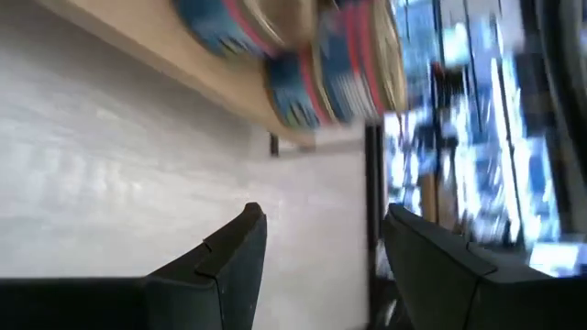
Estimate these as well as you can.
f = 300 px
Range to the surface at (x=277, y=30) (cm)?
Roughly 15.4 cm
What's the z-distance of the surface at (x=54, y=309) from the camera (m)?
Roughly 0.036 m
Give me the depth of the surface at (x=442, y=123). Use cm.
Roughly 333.9 cm
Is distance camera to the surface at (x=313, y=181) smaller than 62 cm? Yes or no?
Yes
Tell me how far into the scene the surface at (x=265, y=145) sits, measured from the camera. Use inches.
Roughly 11.9 in
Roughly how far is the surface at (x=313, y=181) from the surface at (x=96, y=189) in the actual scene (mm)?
Roughly 265 mm
